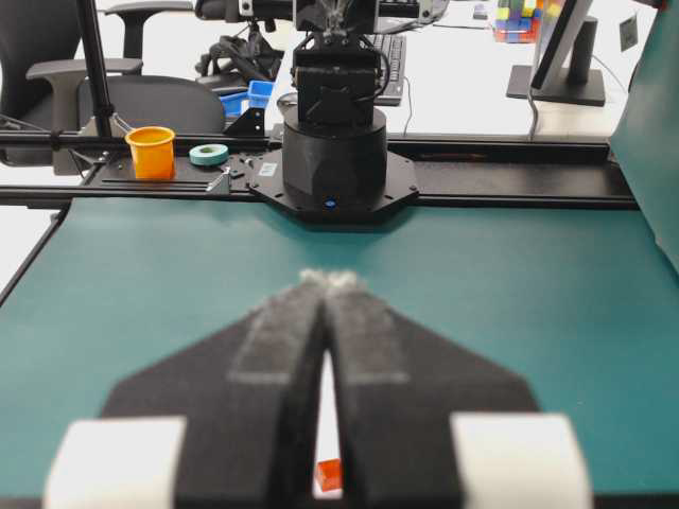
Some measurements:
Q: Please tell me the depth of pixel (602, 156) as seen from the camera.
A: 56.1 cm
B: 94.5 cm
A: B
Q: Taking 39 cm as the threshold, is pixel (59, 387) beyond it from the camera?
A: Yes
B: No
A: A
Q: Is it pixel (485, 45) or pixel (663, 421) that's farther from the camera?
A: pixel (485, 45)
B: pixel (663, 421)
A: A
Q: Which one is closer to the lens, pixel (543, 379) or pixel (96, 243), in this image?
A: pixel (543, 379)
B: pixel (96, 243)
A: A
